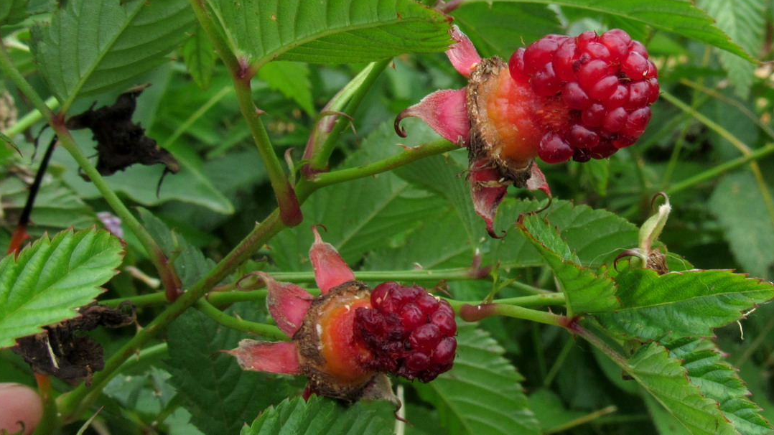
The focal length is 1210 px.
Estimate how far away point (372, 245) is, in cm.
22.2
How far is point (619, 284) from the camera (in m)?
0.17
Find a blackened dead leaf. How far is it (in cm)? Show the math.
Position in the image: (72, 344)
Edge pixels: (29, 366), (135, 311)
Size in the image = √((135 - 29)² + (366 - 311)²) = 119 px
Real size ≈ 1.7 cm
Distance from the camera = focal length × real size / size in the image = 1210 × 1.7 / 119 = 17.3 cm
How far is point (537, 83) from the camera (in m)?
0.16
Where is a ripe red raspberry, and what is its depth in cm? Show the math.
Position in the image: (566, 98)
Edge pixels: (477, 124), (655, 74)
Size in the image = √((655 - 477)² + (124 - 74)²) = 185 px
Real size ≈ 2.4 cm
Distance from the camera = focal length × real size / size in the image = 1210 × 2.4 / 185 = 15.7 cm
